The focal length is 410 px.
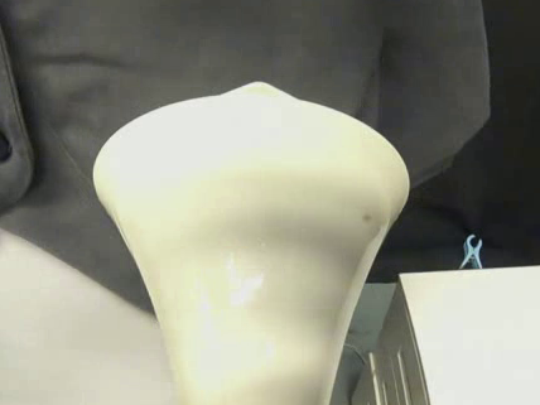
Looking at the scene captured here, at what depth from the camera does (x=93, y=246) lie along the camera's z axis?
208 millimetres

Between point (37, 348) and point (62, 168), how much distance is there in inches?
6.24

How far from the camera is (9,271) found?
206 mm

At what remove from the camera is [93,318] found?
23.4 cm

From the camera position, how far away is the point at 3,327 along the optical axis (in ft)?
0.726

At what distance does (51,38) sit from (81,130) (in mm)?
54

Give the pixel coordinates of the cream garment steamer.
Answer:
[247, 241]

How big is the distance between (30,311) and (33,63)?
0.579 feet

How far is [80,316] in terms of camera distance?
23.1cm

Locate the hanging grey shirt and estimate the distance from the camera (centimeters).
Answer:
(140, 3), 14.5 centimeters

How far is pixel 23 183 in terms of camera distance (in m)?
0.177

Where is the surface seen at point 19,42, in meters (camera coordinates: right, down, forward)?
(-0.105, -0.089, 0.139)

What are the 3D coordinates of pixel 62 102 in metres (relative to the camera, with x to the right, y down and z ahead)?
(-0.091, -0.056, 0.161)

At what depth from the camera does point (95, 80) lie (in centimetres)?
16.0

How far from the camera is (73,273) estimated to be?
21.8 cm
